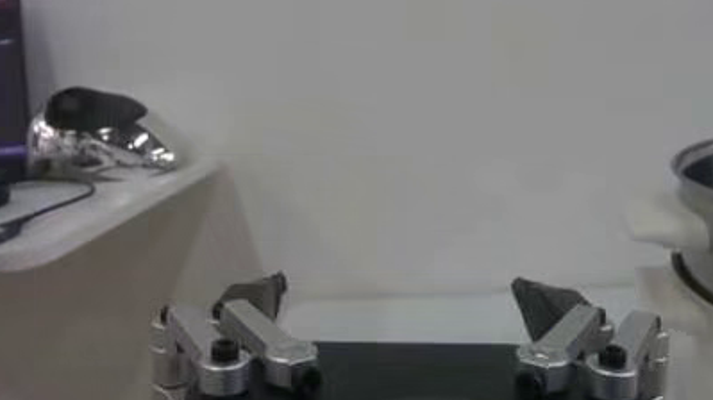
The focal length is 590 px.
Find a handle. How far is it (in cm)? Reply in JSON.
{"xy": [660, 222], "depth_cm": 38.6}
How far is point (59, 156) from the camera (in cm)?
72.0
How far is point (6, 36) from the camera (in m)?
0.781
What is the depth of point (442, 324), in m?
0.688
